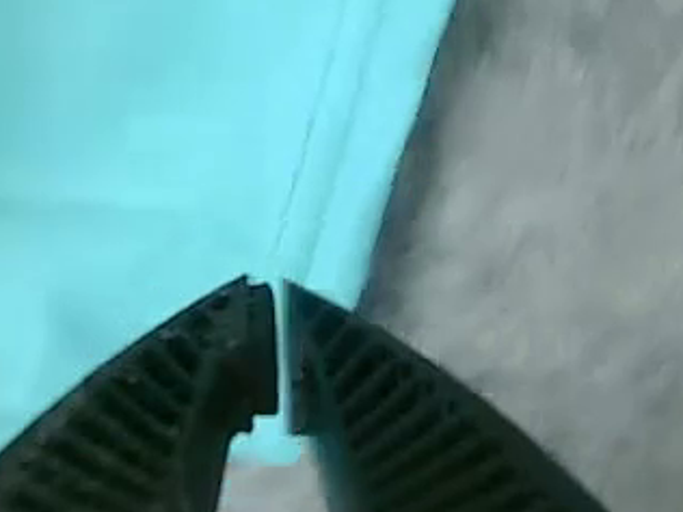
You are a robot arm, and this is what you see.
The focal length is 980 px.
distance to the spot at pixel (614,456) minus distance to the spot at pixel (132,212)	0.043 m
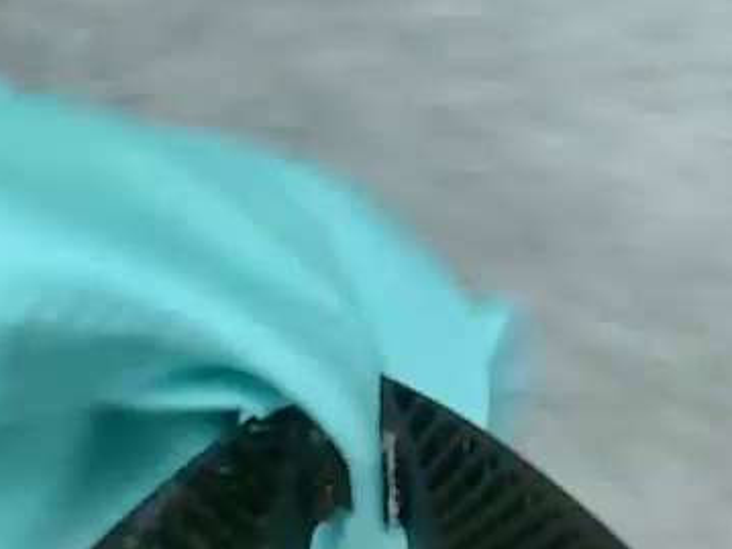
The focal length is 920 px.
distance to the spot at pixel (266,96) minus distance to the spot at pixel (241,396)	0.046 m
